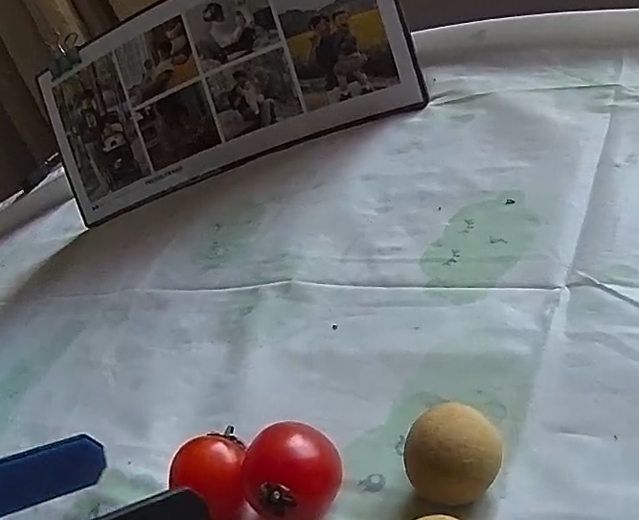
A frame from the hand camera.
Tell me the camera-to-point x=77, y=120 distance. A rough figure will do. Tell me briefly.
The range from the camera to point x=77, y=120 is 0.45 meters.

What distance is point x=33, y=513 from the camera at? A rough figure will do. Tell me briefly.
The distance from the camera to point x=33, y=513 is 0.21 meters.

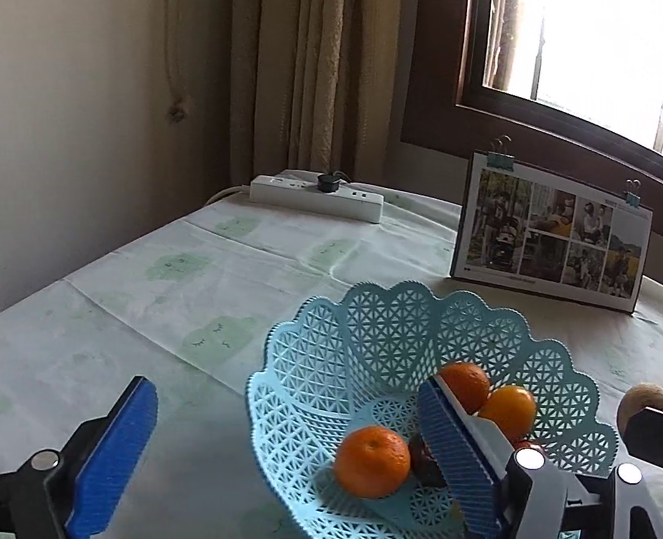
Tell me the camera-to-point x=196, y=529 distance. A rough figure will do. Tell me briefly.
The range from the camera to point x=196, y=529 is 0.15 meters.

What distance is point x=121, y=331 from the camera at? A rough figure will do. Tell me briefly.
The distance from the camera to point x=121, y=331 is 0.26 meters.

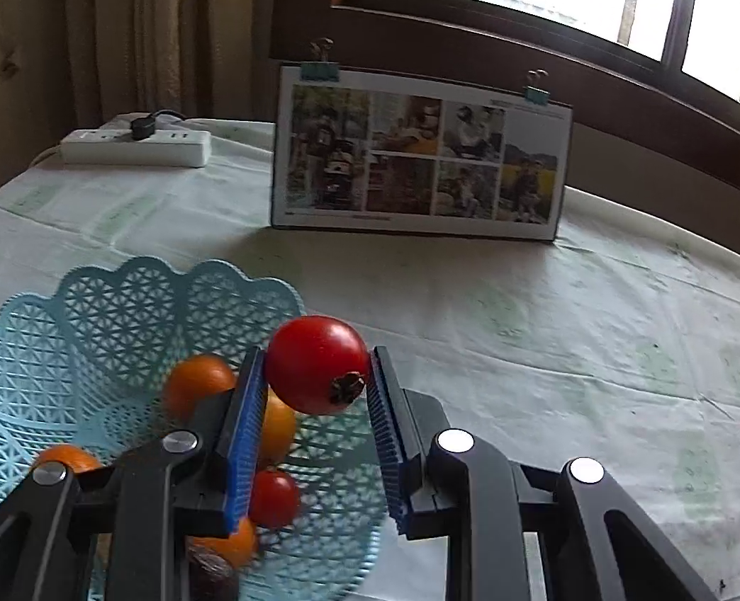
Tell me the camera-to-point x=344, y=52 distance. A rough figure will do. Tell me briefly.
The range from the camera to point x=344, y=52 is 0.71 meters.

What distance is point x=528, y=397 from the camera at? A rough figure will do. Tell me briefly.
The distance from the camera to point x=528, y=397 is 0.27 meters.

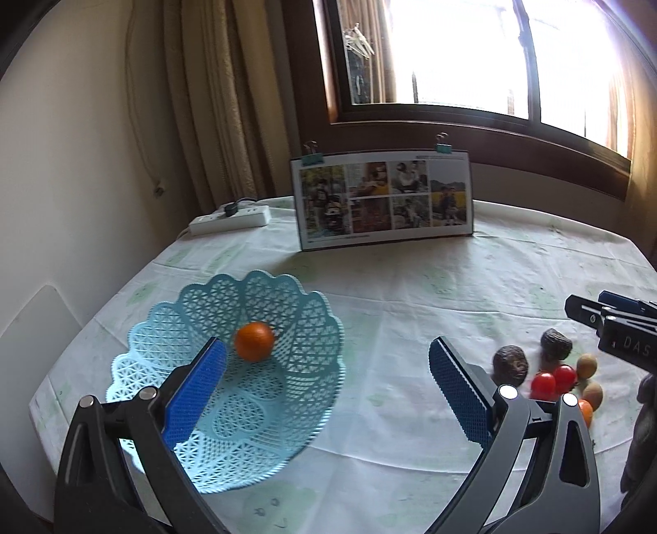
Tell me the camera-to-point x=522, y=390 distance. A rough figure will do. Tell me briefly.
The range from the camera to point x=522, y=390 is 0.16 meters.

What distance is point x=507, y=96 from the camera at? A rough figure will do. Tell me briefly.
The distance from the camera to point x=507, y=96 is 0.57 meters.

